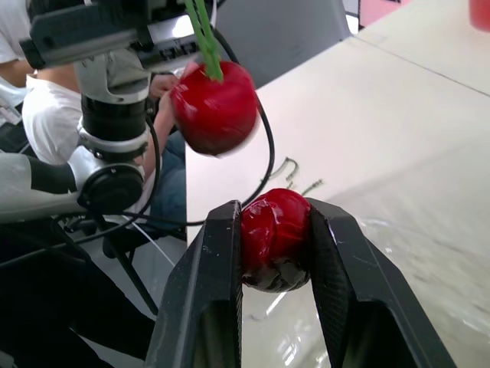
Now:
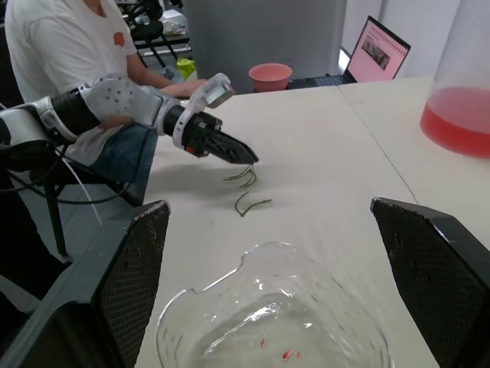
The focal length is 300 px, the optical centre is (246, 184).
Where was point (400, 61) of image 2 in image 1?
out of view
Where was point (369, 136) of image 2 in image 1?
[411, 65]
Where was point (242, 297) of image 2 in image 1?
hidden
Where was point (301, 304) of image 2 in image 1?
hidden
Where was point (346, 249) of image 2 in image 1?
[438, 200]
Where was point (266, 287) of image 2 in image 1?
hidden
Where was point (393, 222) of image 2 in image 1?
on the gripper
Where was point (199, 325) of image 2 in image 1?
[284, 356]
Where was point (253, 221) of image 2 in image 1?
hidden
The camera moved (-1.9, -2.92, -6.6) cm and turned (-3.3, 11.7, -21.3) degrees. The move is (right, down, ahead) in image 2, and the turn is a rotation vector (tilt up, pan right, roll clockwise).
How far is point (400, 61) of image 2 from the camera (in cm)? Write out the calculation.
Same point in image 1: out of view, so can't triangulate
Depth ≈ 86.2 cm
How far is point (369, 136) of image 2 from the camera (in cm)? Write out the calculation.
Same point in image 1: (411, 65)
Lens distortion: small
With the camera's turn undone = (411, 65) rotated by (3.3, -11.7, 21.3) degrees = (373, 110)
Disparity in y = 110 - 136 = -26 px
Pixels from centre = 110 - 184 = -74 px
Depth = (focal length * move down - pixels from centre * move ahead) / disparity = (300 * (-2.92) - (-74) * (-6.6)) / (-26) = (-876 - 488.4) / (-26) = -1364.4 / (-26) = 52.5 cm
